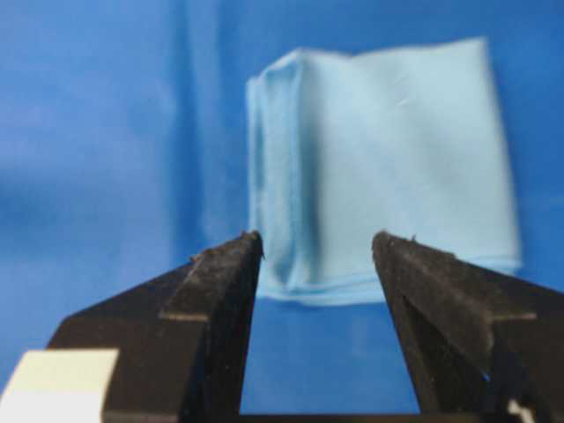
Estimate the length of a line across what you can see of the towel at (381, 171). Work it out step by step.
Actual span ≈ 15.1 cm
Edges: (249, 183), (508, 160)
Span in the image = √((508 − 249)² + (183 − 160)²) = 260 px
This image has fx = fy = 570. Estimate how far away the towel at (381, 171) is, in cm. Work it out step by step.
Distance from the camera = focal length × actual span ÷ span in the image = 570 × 15.1 ÷ 260 = 33.1 cm
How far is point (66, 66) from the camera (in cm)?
38.9
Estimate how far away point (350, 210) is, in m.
0.328
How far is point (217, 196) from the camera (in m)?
0.349
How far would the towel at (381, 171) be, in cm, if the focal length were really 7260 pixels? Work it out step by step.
Distance from the camera = focal length × actual span ÷ span in the image = 7260 × 15.1 ÷ 260 = 421.6 cm
